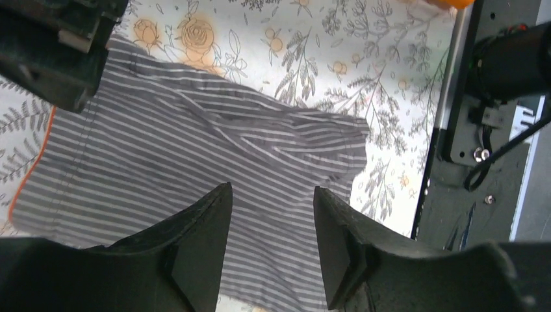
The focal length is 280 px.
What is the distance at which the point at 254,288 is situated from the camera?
258mm

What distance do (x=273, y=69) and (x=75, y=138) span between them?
6.68 inches

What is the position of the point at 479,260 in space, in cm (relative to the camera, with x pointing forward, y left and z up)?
(3.4, -2.5, -1.3)

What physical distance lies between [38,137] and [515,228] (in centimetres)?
47.5

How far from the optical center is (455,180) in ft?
0.960

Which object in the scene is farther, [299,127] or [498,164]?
[498,164]

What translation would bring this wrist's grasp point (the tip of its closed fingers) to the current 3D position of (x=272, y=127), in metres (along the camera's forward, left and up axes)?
(0.099, 0.002, 0.047)

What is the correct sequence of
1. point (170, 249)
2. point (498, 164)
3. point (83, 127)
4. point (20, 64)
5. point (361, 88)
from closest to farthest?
point (170, 249) → point (20, 64) → point (83, 127) → point (361, 88) → point (498, 164)

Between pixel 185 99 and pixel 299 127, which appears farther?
pixel 299 127

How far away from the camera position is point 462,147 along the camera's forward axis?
11.06 inches

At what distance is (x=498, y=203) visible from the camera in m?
0.304

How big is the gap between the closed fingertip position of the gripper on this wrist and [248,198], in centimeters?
10.5

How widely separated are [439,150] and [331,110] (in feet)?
0.411

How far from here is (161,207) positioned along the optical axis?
235 mm

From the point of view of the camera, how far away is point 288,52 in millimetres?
247

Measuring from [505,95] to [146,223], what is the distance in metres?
0.347

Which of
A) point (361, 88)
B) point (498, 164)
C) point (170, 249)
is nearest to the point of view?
point (170, 249)

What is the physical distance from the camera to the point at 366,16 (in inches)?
10.22

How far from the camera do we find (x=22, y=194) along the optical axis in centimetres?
21.2

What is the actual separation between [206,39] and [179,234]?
0.198 metres

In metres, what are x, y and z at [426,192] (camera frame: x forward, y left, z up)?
(0.288, -0.155, -0.035)

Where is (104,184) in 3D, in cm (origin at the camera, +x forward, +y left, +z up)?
(22.5, 13.9, -2.1)

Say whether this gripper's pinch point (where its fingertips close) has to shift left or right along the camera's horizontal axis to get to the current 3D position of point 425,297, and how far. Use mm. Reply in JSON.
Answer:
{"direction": "right", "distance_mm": 27}

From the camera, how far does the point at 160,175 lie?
0.233m

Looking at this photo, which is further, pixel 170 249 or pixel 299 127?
pixel 299 127

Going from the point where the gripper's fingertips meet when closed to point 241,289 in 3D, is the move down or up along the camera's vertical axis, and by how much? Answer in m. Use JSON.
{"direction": "down", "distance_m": 0.101}

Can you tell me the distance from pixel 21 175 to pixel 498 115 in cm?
42.9
